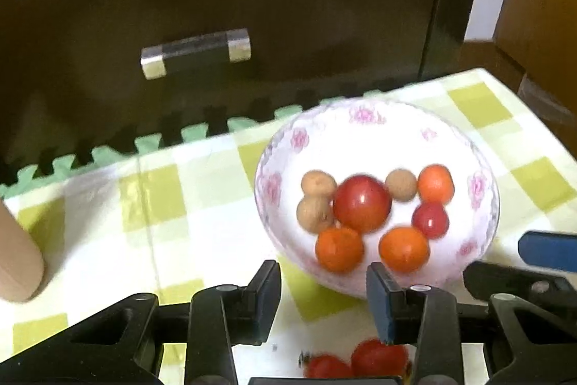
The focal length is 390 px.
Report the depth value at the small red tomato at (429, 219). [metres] around 0.270 m
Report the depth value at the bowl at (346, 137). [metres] around 0.336 m
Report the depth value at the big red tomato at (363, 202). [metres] around 0.260 m
